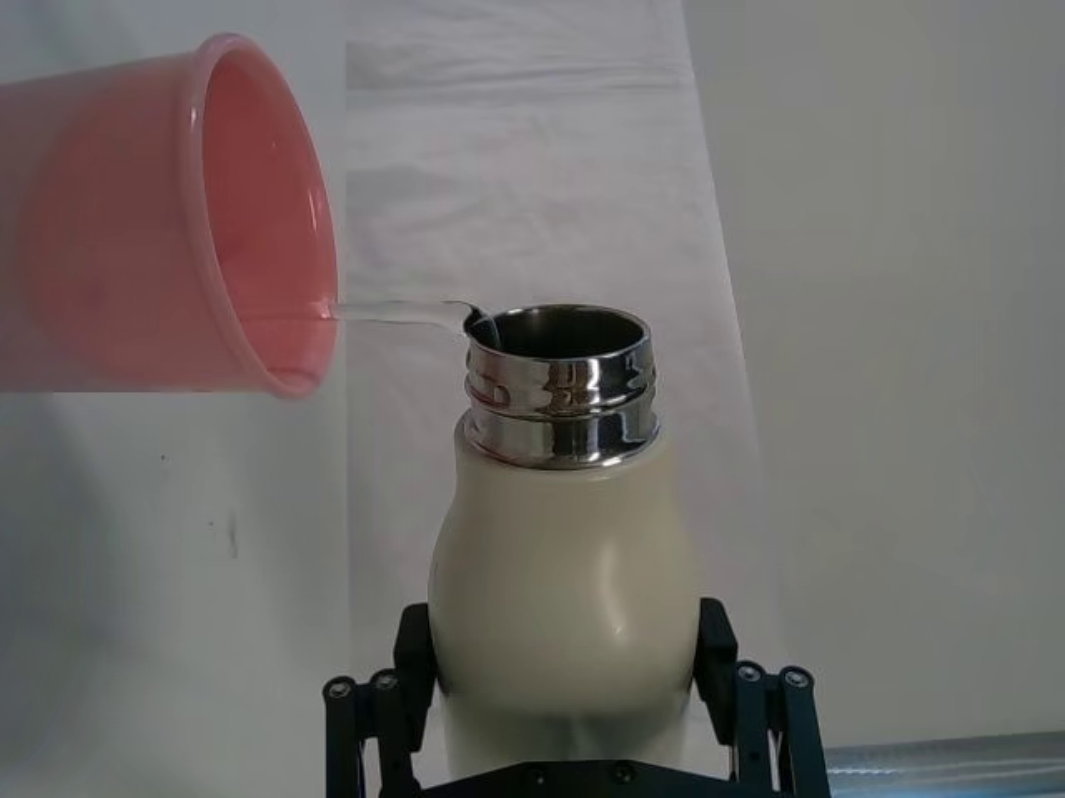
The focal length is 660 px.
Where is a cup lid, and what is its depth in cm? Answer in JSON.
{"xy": [168, 225], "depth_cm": 9.5}
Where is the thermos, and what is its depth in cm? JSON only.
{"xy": [564, 600], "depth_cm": 14.1}
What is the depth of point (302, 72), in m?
0.415
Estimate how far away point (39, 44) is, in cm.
18.3
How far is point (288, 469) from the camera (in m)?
0.337
